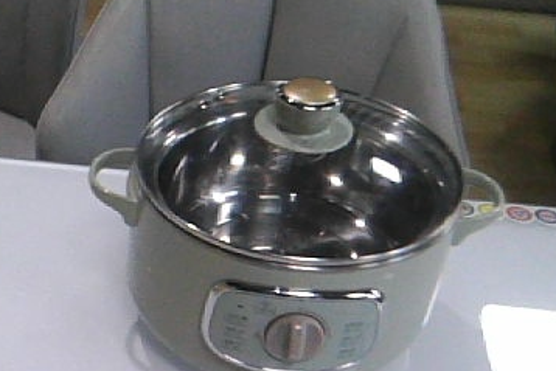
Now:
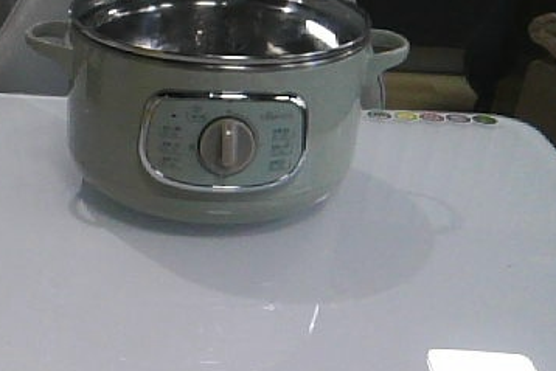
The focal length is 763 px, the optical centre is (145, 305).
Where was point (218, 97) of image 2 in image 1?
[288, 293]
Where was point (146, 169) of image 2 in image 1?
[208, 346]
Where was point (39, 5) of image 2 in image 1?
[103, 55]
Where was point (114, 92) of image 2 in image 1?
[177, 266]
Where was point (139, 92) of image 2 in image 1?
[203, 275]
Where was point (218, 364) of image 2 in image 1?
out of view
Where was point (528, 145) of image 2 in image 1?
out of view
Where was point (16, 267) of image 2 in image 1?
out of view
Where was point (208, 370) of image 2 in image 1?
out of view
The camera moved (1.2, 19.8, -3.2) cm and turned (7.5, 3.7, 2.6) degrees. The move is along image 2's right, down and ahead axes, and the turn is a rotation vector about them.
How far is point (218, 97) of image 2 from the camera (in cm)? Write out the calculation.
Same point in image 1: (288, 293)
Lens distortion: small
Corrected for the turn = (288, 293) rotated by (-7.5, -3.7, -2.6) degrees = (240, 388)
Parallax in y = 388 − 97 = 291 px
Pixels from centre = 388 − 305 = 83 px
Depth = (focal length × move down − pixels from centre × move ahead) ÷ parallax = (763 × 19.8 − 83 × (-3.2)) ÷ 291 = (15107.4 − (-265.6)) ÷ 291 = 15373 ÷ 291 = 52.8 cm
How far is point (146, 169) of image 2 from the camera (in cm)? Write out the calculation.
Same point in image 1: (208, 346)
Lens distortion: small
Corrected for the turn = (208, 346) rotated by (-7.5, -3.7, -2.6) degrees = (163, 445)
Parallax in y = 445 − 169 = 276 px
Pixels from centre = 445 − 305 = 140 px
Depth = (focal length × move down − pixels from centre × move ahead) ÷ parallax = (763 × 19.8 − 140 × (-3.2)) ÷ 276 = (15107.4 − (-448)) ÷ 276 = 15555.4 ÷ 276 = 56.4 cm
